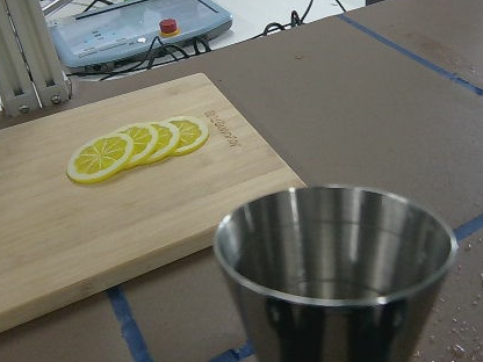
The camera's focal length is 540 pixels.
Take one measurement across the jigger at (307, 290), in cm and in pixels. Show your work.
Real span ≈ 4.2 cm
Edge pixels: (230, 290), (438, 290)
Span in pixels = 438 - 230 = 208 px
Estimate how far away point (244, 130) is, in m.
0.500
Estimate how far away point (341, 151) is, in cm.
49.1
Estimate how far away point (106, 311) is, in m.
0.359
